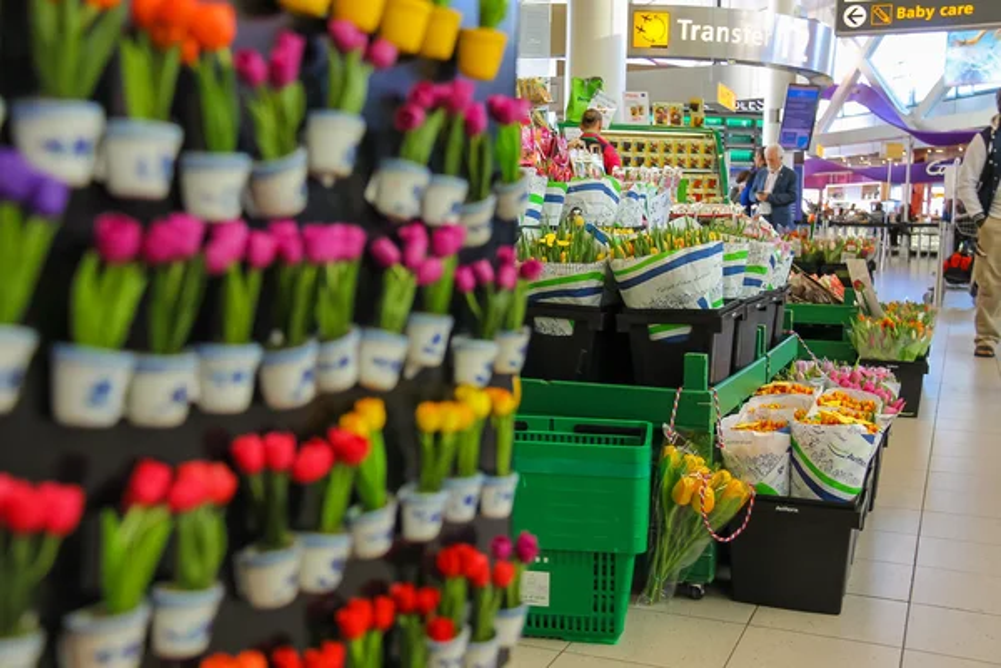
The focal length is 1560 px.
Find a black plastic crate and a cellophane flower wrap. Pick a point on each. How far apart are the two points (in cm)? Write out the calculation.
Black plastic crate: pixel (683, 343), depth: about 494.1 cm
Cellophane flower wrap: pixel (686, 515), depth: about 467.8 cm
Gap across the image: about 51.3 cm
Depth gap = 494.1 - 467.8 = 26.3 cm
Total distance = sqrt(gap across the image^2 + depth gap^2) = sqrt(51.3^2 + 26.3^2) = 57.6 cm
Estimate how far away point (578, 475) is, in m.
4.460
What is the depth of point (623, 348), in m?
5.226
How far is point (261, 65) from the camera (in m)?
2.513
